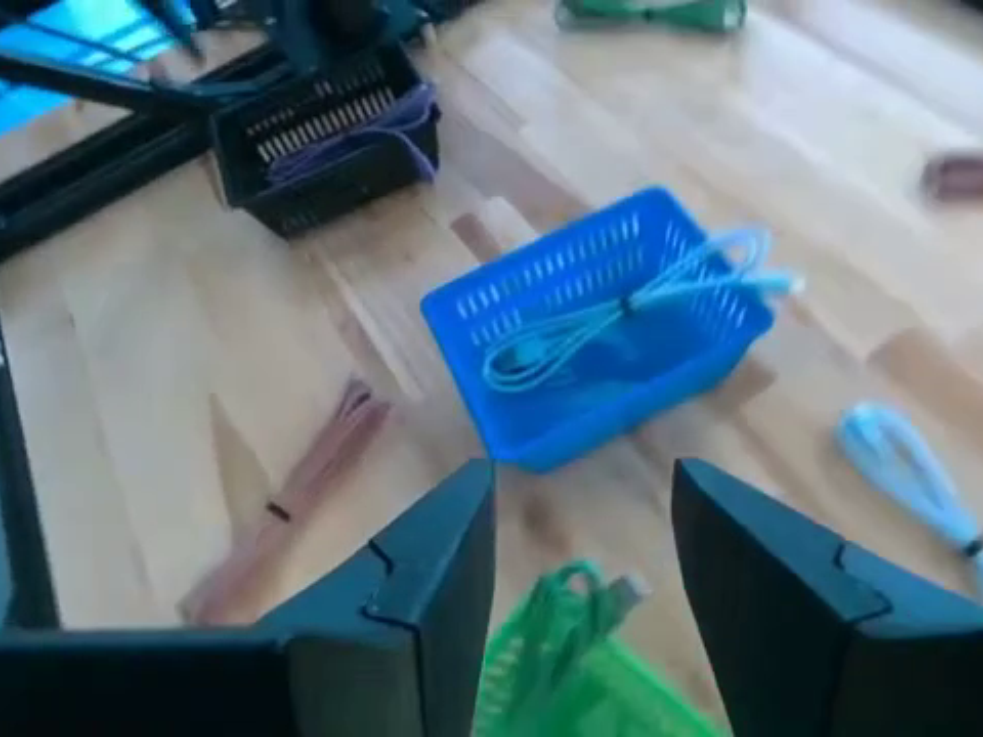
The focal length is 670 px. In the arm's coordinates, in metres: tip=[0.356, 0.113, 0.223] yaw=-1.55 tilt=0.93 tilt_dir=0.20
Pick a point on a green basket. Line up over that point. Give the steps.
Green basket: at (611, 699)
Going straight down, the gripper lands at: (671, 673)
Offset right in the image ~ -0.028 m
Offset up in the image ~ -0.010 m
Image right, in the arm's axes = (cos(yaw), sin(yaw)) = (cos(-1.55), sin(-1.55)) = (0.021, -1.000)
Image up, in the arm's axes = (-sin(yaw), cos(yaw)) = (1.000, 0.021)
Move = offset right * image right + offset up * image up = -0.028 * (0.021, -1.000) + (-0.010) * (1.000, 0.021) = (-0.011, 0.028) m
Goal = tip + move = (0.356, 0.113) + (-0.011, 0.028) = (0.345, 0.141) m
Distance to move = sqrt((-0.011)**2 + 0.028**2) = 0.030 m
Lined up before moving (within 0.02 m)? 0.030 >= 0.02, so no
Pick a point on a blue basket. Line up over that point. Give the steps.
Blue basket: at (637, 355)
Going straight down, the gripper lands at: (671, 673)
Offset right in the image ~ -0.001 m
Offset up in the image ~ 0.172 m
Image right, in the arm's axes = (cos(yaw), sin(yaw)) = (cos(-1.55), sin(-1.55)) = (0.021, -1.000)
Image up, in the arm's axes = (-sin(yaw), cos(yaw)) = (1.000, 0.021)
Move = offset right * image right + offset up * image up = -0.001 * (0.021, -1.000) + 0.172 * (1.000, 0.021) = (0.172, 0.005) m
Goal = tip + move = (0.356, 0.113) + (0.172, 0.005) = (0.528, 0.118) m
Distance to move = sqrt(0.172**2 + 0.005**2) = 0.172 m
Lined up before moving (within 0.02 m)? 0.172 >= 0.02, so no
